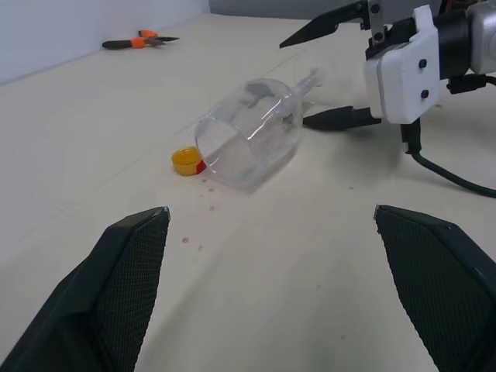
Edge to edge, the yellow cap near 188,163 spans 2.5 cm.
